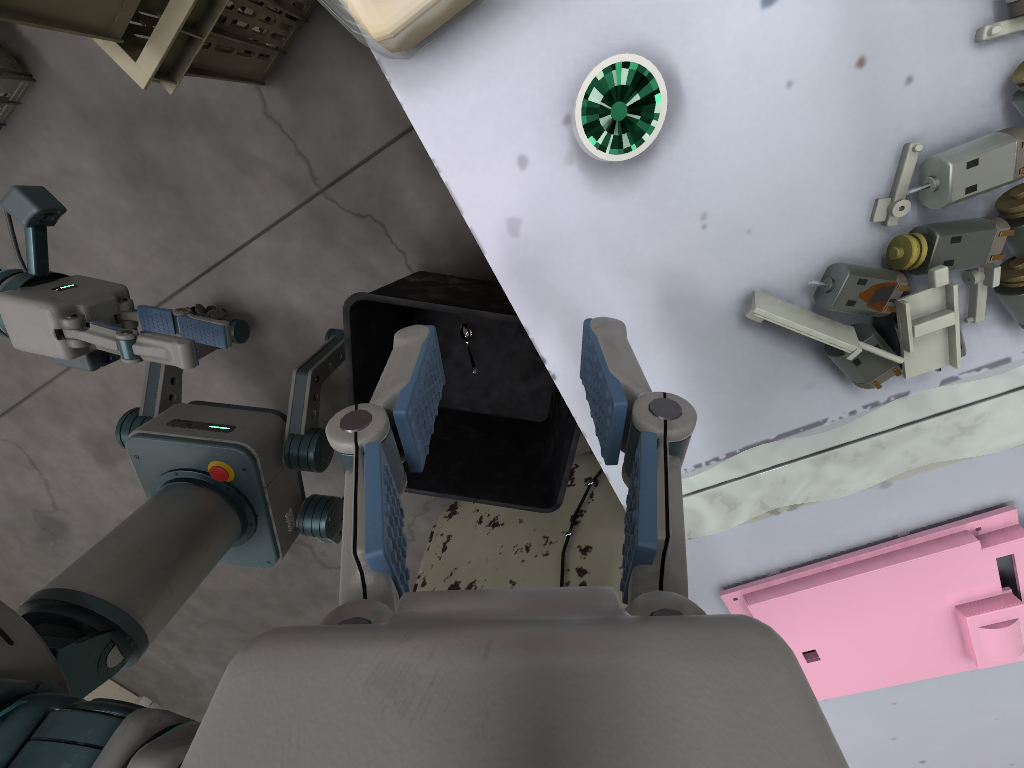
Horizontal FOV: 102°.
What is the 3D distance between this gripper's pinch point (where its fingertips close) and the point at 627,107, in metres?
0.105

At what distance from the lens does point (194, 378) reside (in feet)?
3.723

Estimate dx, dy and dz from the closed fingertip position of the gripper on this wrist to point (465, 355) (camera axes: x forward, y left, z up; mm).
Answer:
(902, 116, 68)

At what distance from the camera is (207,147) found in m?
0.864

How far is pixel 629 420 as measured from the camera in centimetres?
11.4

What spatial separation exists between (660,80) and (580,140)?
1.22 inches

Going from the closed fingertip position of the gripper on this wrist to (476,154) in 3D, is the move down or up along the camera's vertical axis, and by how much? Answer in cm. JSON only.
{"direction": "up", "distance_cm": 9.2}

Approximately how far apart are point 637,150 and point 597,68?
0.029 m

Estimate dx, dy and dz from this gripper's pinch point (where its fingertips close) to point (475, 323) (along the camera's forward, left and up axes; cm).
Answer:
(86.1, 8.7, 14.2)

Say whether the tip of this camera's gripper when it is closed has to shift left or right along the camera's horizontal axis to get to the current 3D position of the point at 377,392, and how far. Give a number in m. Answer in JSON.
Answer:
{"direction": "left", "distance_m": 0.036}

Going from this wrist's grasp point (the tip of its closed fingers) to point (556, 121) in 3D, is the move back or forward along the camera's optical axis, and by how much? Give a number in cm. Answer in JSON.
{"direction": "forward", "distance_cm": 2.8}

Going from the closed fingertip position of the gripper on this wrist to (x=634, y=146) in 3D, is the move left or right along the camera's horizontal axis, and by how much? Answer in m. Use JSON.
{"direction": "right", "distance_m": 0.045}

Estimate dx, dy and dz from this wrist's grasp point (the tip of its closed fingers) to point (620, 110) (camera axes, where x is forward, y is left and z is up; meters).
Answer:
(0.012, -0.039, 0.095)

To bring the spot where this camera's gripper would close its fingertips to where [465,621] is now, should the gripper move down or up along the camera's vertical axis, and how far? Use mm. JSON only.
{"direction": "down", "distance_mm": 35}

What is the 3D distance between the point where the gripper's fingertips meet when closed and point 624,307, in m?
0.088

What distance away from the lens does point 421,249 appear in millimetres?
929

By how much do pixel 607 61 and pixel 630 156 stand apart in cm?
3.0

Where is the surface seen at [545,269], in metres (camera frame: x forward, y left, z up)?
(0.192, -0.015, 0.053)

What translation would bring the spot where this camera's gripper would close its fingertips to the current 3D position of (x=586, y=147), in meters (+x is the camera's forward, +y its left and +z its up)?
(0.015, -0.028, 0.083)

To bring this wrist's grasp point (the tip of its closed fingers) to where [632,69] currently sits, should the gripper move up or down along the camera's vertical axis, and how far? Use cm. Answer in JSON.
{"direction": "up", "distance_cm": 10.3}
